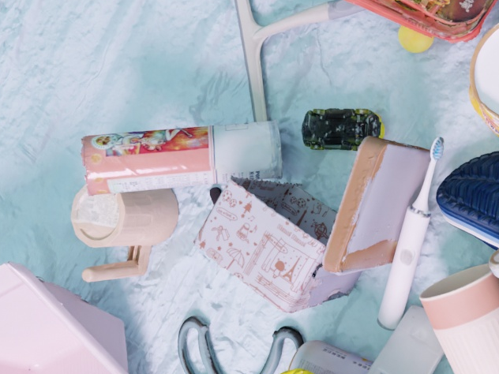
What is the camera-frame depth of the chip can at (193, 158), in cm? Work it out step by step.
Opposite edges: (83, 165), (281, 149)
Actual size across the view ≈ 22.5 cm
Size in pixels = sqrt((281 - 83)^2 + (165 - 149)^2) = 199 px
Focal length ≈ 720 px
Distance = focal length * actual size / size in pixels = 720 * 22.5 / 199 = 81.4 cm
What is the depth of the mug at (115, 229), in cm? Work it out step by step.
Opposite edges: (70, 220), (178, 220)
Actual size across the view ≈ 13.1 cm
Size in pixels = 178 - 70 = 108 px
Distance = focal length * actual size / size in pixels = 720 * 13.1 / 108 = 87.3 cm
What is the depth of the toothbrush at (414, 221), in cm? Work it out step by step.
Opposite edges: (439, 137), (386, 329)
Actual size across the view ≈ 20.8 cm
Size in pixels = sqrt((439 - 386)^2 + (329 - 137)^2) = 199 px
Distance = focal length * actual size / size in pixels = 720 * 20.8 / 199 = 75.3 cm
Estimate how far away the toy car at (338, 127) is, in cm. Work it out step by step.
Opposite edges: (301, 129), (384, 129)
Actual size across the view ≈ 9.4 cm
Size in pixels = 384 - 301 = 83 px
Distance = focal length * actual size / size in pixels = 720 * 9.4 / 83 = 81.5 cm
